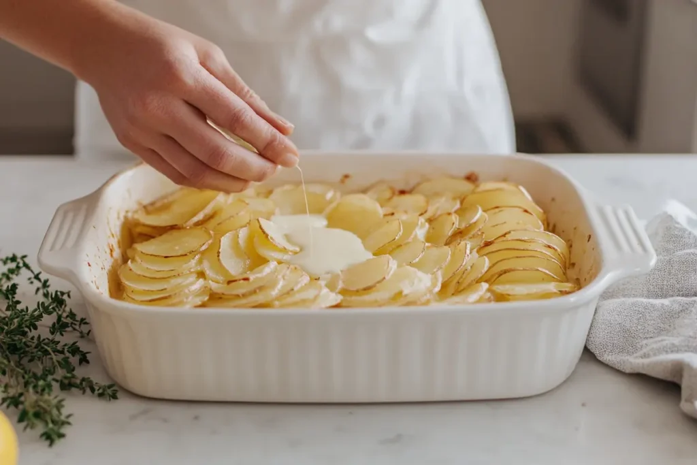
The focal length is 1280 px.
the sliced potato at (531, 291) distance from lens (centimeters): 78.2
the sliced potato at (531, 291) len (centimeters): 5.3
